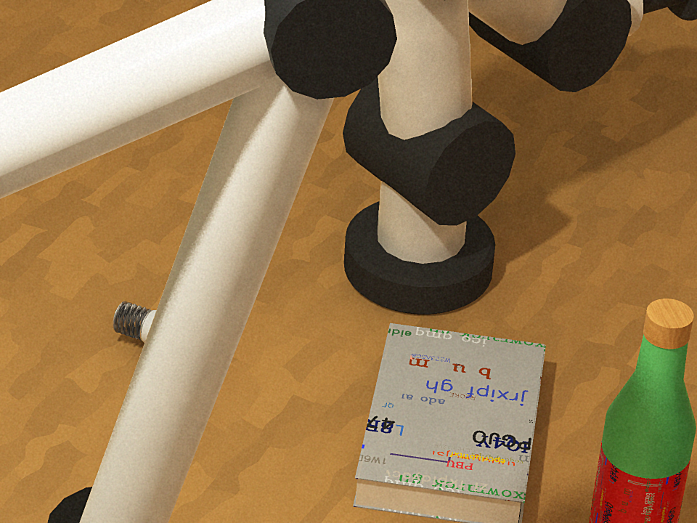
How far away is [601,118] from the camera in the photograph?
2.001 m

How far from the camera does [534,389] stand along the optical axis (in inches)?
65.25

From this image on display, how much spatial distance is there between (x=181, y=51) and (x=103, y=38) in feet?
3.156

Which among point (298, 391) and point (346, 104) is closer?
point (298, 391)

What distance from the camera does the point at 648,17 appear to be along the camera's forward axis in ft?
7.033

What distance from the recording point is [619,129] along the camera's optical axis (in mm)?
1988

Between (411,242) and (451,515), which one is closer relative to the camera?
(451,515)

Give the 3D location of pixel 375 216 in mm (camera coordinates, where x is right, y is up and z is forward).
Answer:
(22, 36, 1808)

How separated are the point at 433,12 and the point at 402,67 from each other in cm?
5.7

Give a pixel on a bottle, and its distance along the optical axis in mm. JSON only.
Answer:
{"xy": [649, 428], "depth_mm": 1441}

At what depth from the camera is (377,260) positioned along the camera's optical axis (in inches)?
69.39

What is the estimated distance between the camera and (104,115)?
1.126 metres

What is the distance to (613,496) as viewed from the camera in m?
1.482

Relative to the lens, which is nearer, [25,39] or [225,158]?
[225,158]

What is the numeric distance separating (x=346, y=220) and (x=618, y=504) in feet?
1.521

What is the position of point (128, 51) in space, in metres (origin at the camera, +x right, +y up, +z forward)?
(-0.112, 0.106, 1.128)

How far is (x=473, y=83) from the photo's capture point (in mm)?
2037

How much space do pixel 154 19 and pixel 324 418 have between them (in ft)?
1.899
